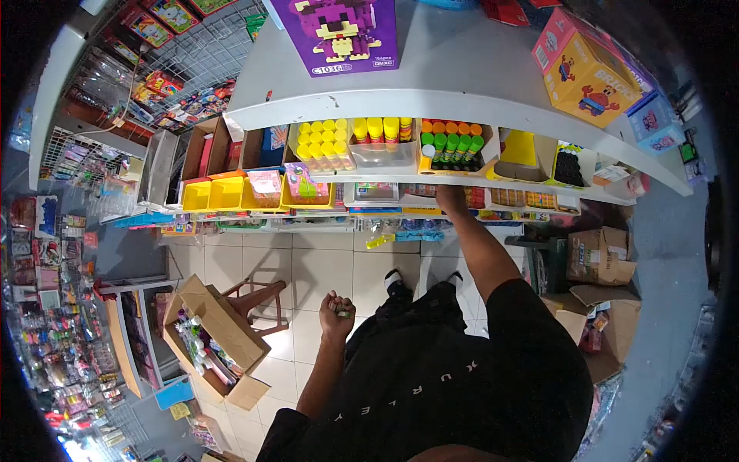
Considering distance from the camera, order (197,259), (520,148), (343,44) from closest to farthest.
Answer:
(343,44), (520,148), (197,259)

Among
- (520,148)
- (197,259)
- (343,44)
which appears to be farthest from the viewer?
(197,259)

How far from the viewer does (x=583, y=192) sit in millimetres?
355

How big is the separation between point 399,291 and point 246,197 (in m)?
0.97

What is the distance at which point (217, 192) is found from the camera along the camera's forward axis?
0.78 meters

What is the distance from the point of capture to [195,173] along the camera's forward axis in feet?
2.47

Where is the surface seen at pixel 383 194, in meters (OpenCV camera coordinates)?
(0.062, -0.119, 0.683)

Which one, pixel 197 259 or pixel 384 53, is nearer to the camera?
pixel 384 53

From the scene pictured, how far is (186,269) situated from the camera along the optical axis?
1.63m

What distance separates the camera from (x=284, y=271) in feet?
4.80

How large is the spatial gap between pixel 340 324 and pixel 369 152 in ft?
1.31

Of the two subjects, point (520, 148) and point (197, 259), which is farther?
point (197, 259)

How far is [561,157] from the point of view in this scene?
14.10 inches

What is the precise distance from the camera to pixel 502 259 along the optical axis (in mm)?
398

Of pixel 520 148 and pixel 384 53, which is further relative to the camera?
pixel 520 148

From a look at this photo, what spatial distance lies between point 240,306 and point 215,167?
2.299 feet

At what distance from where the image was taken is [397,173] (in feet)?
1.37

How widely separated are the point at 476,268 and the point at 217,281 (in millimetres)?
1770

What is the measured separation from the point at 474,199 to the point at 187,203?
3.443 ft

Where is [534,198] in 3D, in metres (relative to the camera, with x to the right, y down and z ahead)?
(0.582, -0.124, 0.637)

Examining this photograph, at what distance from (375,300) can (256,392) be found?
82.8 centimetres

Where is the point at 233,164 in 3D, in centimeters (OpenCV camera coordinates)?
(-49.9, -27.3, 79.6)

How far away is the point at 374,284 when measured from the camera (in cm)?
140.0
